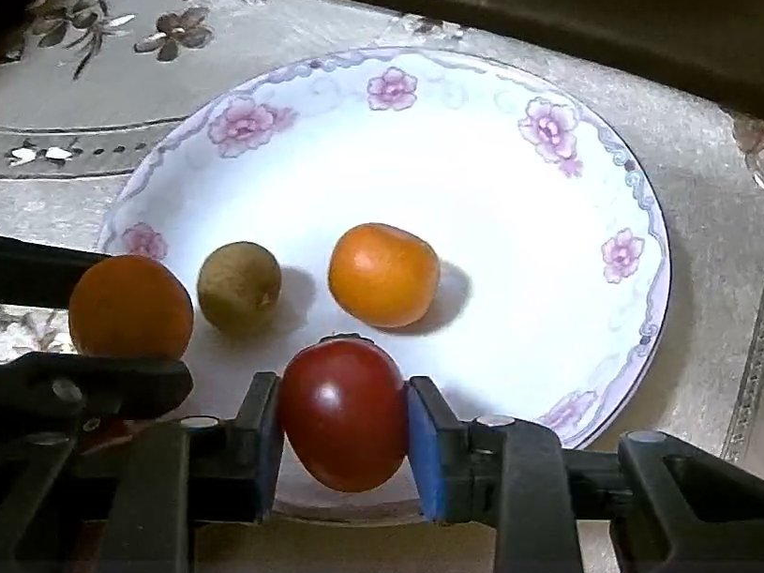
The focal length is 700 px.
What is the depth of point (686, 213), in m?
0.23
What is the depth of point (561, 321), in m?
0.20
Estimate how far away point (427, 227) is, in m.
0.24
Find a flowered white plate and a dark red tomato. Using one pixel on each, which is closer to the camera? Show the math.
Flowered white plate: at (534, 203), depth ≈ 23.5 cm
Dark red tomato: at (341, 399), depth ≈ 13.3 cm
Compare the depths: 13.3 < 23.5
Closer: dark red tomato
